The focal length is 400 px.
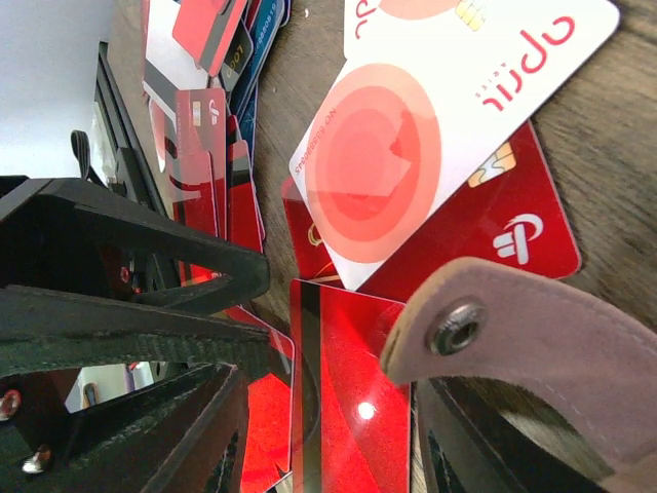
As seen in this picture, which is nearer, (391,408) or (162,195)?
(391,408)

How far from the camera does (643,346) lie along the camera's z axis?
6.2cm

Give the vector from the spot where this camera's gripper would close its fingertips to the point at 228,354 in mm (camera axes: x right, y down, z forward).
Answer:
(-28, -5, 14)

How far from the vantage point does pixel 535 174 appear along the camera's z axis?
7.6cm

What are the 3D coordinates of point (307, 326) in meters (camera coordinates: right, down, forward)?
(-0.006, 0.027, 0.136)

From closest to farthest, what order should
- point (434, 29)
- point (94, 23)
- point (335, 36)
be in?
1. point (434, 29)
2. point (335, 36)
3. point (94, 23)

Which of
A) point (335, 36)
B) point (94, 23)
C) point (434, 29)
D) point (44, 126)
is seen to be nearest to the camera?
point (434, 29)

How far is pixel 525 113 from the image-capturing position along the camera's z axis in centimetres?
7.6

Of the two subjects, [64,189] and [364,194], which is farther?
[64,189]

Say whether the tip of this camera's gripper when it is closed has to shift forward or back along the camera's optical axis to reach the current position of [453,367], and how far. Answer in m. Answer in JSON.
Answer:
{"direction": "back", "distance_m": 0.035}

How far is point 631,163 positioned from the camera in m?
0.065

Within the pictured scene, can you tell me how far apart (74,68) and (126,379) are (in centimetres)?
37.0

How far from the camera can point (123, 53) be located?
350 mm

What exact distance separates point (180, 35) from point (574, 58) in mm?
169

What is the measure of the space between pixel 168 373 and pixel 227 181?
0.464 feet

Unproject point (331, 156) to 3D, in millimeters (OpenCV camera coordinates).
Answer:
(1, -28, 123)

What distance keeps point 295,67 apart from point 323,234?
0.062m

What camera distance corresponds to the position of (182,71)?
192 mm

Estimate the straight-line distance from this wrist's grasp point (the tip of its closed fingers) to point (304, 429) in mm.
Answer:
55

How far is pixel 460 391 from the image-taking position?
78 millimetres

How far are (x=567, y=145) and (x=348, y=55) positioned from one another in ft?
0.223

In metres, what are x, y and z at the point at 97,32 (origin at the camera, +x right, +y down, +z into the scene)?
(-0.261, -0.243, 0.450)

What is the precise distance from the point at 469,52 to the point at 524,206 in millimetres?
35

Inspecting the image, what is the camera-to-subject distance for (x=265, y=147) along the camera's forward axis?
0.523 feet

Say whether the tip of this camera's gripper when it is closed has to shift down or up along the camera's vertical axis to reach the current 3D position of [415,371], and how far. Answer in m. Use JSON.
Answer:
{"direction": "up", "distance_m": 0.017}

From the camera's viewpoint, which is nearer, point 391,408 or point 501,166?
point 501,166

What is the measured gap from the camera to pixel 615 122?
0.218 ft
